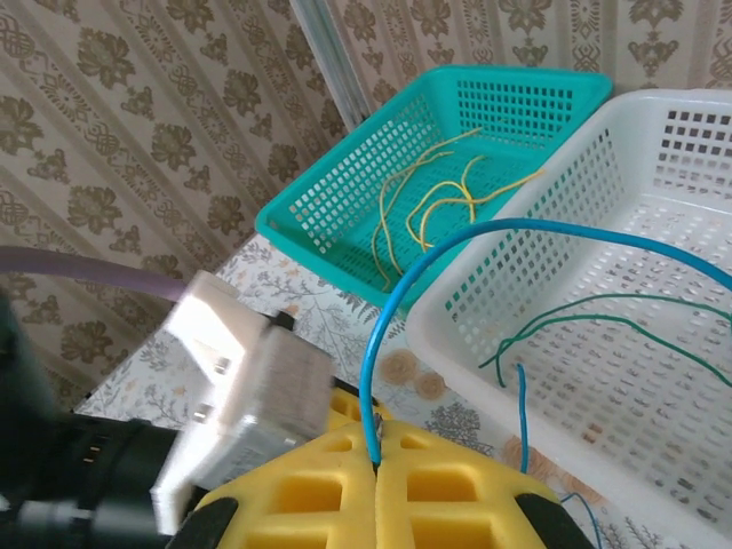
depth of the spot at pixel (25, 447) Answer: 145 mm or so.
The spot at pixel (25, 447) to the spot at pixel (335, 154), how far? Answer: It comes to 469 mm.
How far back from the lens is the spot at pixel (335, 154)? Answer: Depth: 560 mm.
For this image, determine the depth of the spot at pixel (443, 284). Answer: Close to 355 mm.
